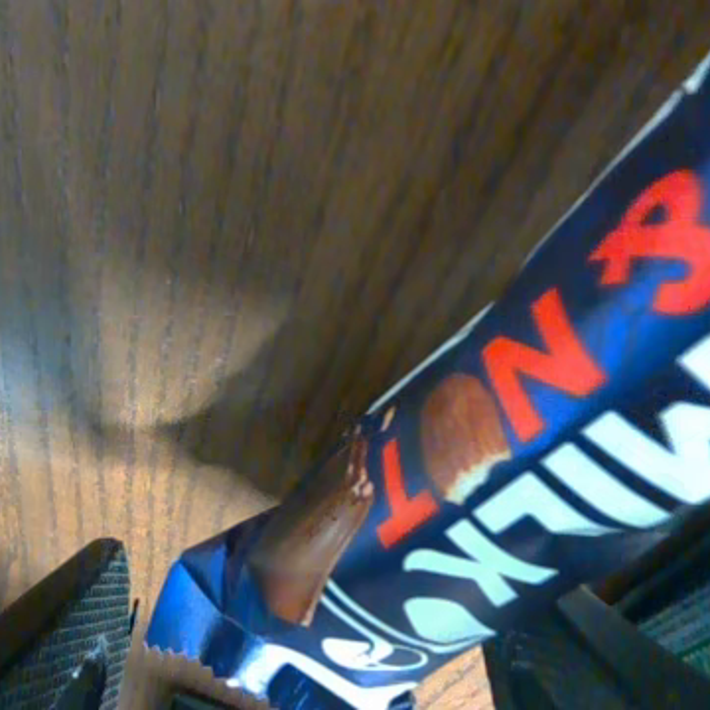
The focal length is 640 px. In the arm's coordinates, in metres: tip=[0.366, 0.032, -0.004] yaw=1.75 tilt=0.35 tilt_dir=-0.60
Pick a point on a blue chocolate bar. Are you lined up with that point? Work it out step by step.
Blue chocolate bar: pixel (622, 355)
Spot straight below the gripper: (298, 587)
Error right in the image ≈ 0.026 m
Error up in the image ≈ 0.058 m
Image right, in the arm's axes = (cos(yaw), sin(yaw)) = (cos(1.75), sin(1.75)) = (-0.178, 0.984)
Image up, in the arm's axes = (-sin(yaw), cos(yaw)) = (-0.984, -0.178)
Move = error right · image right + error up · image up = 0.026 · (-0.178, 0.984) + 0.058 · (-0.984, -0.178) = (-0.062, 0.015) m
Target = tip + move = (0.366, 0.032) + (-0.062, 0.015) = (0.304, 0.047) m
Distance to move = √((-0.062)² + 0.015²) = 0.064 m
Lined up (within 0.02 m)? 0.064 ≥ 0.02, so no
